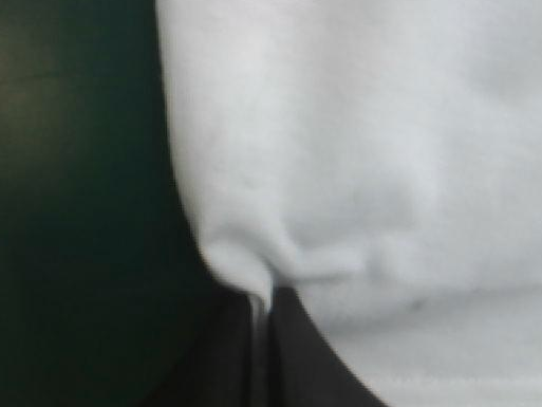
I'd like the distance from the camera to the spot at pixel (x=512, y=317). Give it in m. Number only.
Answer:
0.12
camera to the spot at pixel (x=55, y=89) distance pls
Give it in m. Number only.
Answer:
0.10
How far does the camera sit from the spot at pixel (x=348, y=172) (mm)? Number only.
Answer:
106
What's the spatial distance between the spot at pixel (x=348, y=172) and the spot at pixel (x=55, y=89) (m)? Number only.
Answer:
0.06
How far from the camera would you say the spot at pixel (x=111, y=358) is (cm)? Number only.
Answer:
12
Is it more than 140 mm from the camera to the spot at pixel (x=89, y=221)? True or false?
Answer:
false
